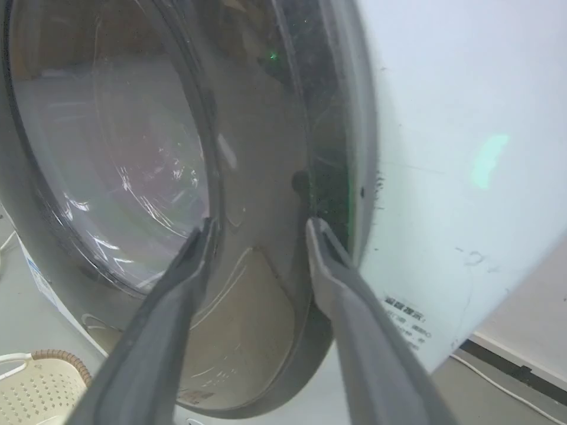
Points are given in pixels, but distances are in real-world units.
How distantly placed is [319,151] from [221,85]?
5.2 centimetres

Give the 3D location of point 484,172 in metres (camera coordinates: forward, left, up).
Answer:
(0.121, -0.079, 0.016)

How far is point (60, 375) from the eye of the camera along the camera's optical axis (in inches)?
15.86

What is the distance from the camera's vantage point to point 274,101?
0.370 ft

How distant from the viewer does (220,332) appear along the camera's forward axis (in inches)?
7.08

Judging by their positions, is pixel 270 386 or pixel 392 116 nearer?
pixel 392 116

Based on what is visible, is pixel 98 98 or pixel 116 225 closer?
pixel 98 98

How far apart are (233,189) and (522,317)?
802mm

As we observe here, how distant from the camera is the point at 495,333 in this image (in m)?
0.713

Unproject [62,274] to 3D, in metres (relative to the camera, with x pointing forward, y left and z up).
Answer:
(0.335, 0.278, -0.079)

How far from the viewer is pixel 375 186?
14.3 centimetres

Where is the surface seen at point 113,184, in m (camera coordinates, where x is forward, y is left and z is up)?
(0.308, 0.191, 0.032)

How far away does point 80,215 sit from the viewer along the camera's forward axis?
1.092ft

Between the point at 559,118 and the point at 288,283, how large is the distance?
12.1 cm

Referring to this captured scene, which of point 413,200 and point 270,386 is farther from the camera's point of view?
point 270,386

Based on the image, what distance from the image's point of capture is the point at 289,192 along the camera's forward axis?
12.5 centimetres

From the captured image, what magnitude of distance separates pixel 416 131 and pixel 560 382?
0.901m

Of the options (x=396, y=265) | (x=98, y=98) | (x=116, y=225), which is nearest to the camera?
(x=396, y=265)

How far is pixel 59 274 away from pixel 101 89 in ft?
0.780

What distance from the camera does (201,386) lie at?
0.699 feet

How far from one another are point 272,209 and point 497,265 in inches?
3.92

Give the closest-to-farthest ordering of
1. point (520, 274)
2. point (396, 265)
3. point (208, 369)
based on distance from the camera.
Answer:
1. point (520, 274)
2. point (396, 265)
3. point (208, 369)

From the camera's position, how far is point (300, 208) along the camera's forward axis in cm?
12.5
